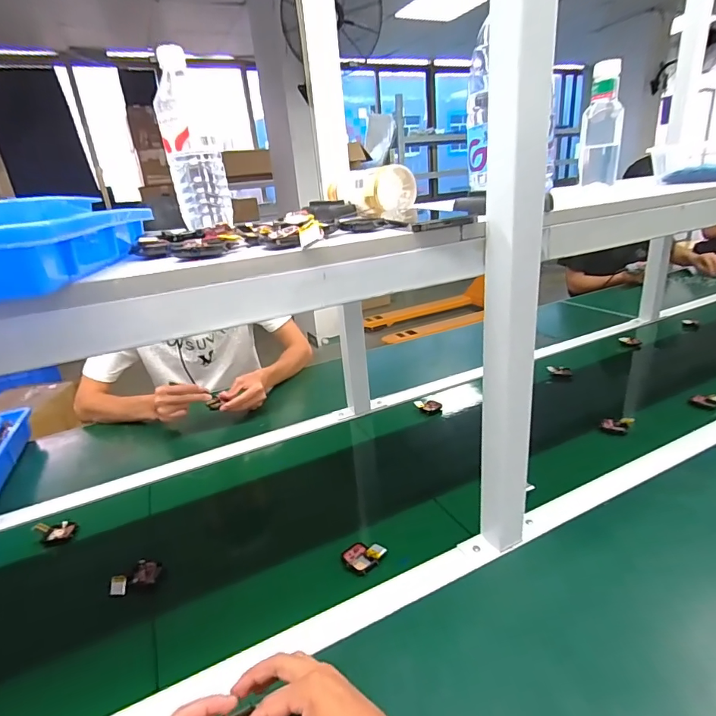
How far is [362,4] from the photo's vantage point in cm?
203.9

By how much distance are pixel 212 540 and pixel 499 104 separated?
1.183 m

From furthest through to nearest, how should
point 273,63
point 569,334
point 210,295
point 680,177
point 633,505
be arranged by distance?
point 273,63 → point 569,334 → point 680,177 → point 633,505 → point 210,295

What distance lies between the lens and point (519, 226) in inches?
16.40

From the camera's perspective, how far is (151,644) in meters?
0.479

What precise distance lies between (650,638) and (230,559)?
3.347ft

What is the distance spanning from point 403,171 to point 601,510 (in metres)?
0.544

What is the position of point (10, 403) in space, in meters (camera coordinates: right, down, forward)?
(-1.757, 0.232, 2.196)

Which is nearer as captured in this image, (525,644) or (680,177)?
(525,644)

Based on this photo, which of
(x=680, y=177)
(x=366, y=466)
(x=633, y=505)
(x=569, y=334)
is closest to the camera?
(x=633, y=505)

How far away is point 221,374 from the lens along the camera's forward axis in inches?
46.28

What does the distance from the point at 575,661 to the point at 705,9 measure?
1338 mm

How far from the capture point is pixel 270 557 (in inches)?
47.67

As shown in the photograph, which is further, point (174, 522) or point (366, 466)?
point (174, 522)

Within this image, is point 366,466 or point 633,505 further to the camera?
point 366,466

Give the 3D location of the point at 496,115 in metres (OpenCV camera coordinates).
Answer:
(0.127, -0.223, 0.400)

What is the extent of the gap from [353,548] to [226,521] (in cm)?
71.6

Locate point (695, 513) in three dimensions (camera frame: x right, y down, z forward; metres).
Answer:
(0.454, 0.210, 0.585)

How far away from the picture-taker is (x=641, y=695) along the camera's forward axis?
39.9 centimetres

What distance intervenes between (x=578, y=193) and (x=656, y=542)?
610mm

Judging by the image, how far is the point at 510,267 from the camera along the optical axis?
43.2 centimetres

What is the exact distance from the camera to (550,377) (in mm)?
1008

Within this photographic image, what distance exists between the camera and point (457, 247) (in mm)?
445
